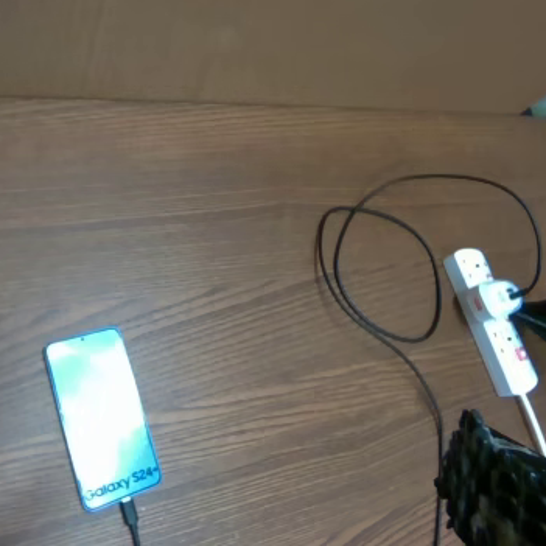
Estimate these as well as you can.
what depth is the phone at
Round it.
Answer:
19 inches
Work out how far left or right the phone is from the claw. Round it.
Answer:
left by 4 inches
